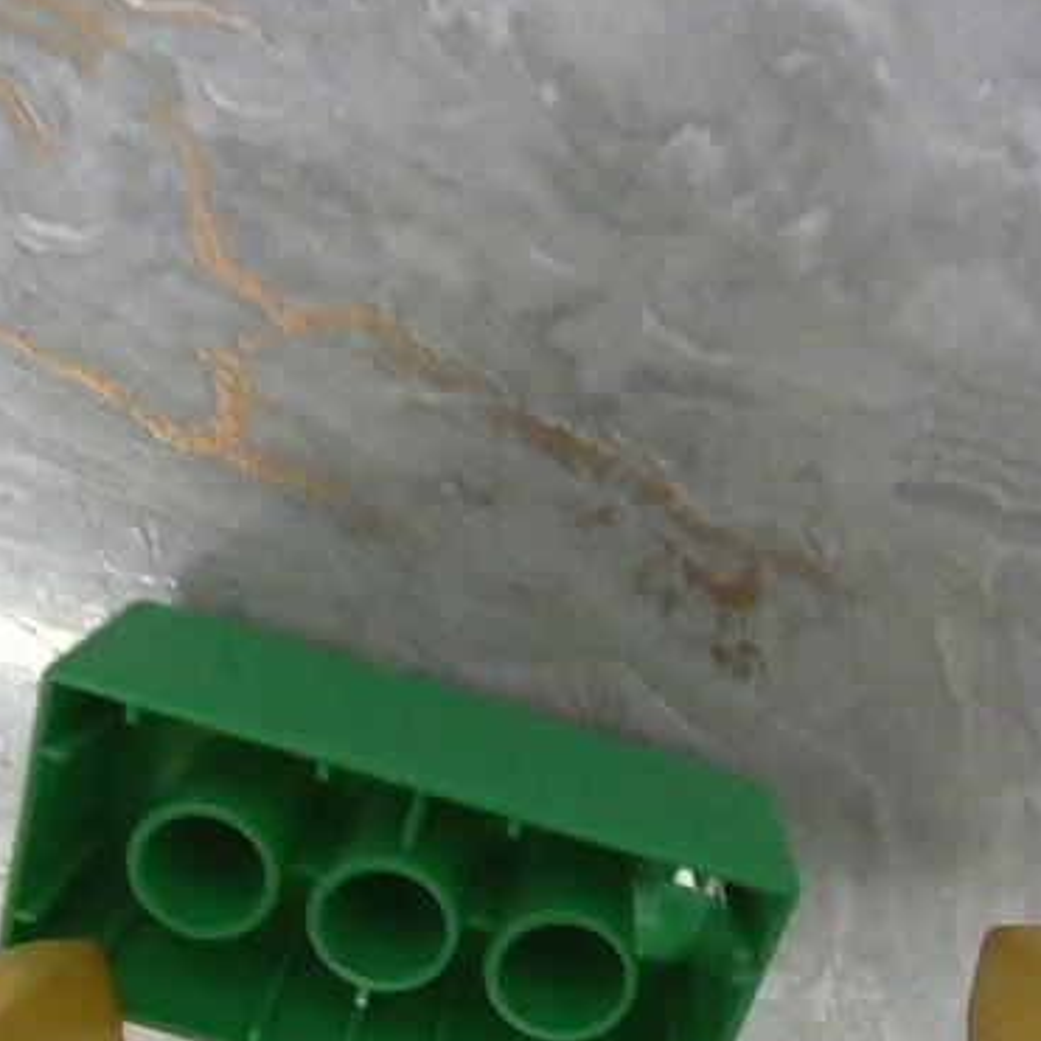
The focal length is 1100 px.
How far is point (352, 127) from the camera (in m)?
0.096
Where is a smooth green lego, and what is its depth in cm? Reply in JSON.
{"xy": [346, 868], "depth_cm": 8.9}
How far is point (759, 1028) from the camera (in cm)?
11.9
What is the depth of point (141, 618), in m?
0.103
